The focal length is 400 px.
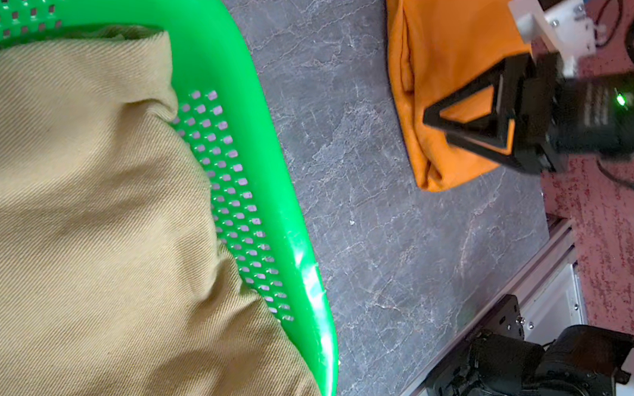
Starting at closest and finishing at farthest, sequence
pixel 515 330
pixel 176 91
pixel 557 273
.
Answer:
pixel 176 91 → pixel 515 330 → pixel 557 273

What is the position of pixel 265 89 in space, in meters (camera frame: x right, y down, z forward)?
(-0.045, -0.084, 0.336)

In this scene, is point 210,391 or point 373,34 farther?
point 373,34

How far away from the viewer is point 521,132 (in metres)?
0.34

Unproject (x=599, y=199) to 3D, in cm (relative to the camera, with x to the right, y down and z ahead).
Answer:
(42.4, 0.6, 67.7)

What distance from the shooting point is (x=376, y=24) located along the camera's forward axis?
1.406 ft

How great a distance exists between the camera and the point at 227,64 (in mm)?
193

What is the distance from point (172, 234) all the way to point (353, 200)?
22.2 cm

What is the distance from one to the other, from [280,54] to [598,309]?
2.266 ft

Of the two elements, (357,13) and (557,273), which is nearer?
(357,13)

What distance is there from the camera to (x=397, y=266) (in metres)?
0.44

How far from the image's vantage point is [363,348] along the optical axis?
40.1 cm

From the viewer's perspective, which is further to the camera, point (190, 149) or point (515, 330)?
point (515, 330)

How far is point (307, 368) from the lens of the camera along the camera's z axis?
22.4 centimetres

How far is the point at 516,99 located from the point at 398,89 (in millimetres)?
124

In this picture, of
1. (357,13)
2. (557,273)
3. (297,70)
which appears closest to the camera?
(297,70)

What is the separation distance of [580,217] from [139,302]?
711 mm

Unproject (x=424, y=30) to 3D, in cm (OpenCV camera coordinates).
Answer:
(10.8, -16.2, 44.6)

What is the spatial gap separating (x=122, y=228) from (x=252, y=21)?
0.676ft

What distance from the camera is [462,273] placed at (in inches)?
20.27

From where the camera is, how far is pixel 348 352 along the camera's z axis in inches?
15.30

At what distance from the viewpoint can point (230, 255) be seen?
0.775 ft

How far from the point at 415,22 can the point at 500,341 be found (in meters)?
0.35
